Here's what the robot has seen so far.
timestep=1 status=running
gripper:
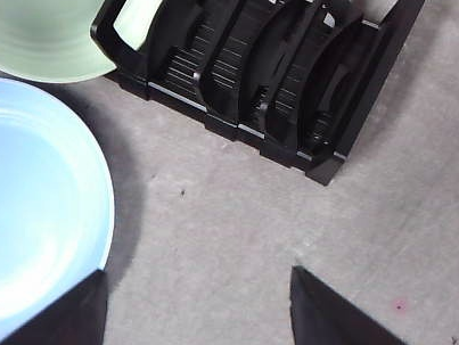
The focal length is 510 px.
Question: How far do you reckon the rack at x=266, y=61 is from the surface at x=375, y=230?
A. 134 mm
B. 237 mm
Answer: A

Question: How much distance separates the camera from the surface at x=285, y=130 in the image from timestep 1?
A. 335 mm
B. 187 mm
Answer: A

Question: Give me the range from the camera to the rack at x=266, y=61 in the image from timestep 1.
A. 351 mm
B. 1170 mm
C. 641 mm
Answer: A

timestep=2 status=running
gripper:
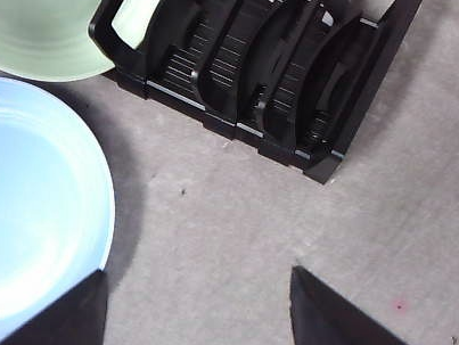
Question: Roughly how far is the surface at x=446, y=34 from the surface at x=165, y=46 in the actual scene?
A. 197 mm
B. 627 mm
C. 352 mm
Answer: A

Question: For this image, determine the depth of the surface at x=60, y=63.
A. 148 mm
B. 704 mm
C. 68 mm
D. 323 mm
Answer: D

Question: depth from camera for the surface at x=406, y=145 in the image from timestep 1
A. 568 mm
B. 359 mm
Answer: B

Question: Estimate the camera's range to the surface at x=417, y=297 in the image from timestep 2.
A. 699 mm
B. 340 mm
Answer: B

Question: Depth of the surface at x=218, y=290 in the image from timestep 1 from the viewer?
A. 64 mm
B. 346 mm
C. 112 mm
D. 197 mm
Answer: B

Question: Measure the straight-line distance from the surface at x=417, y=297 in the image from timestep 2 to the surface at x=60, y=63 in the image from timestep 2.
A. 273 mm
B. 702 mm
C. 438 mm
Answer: A

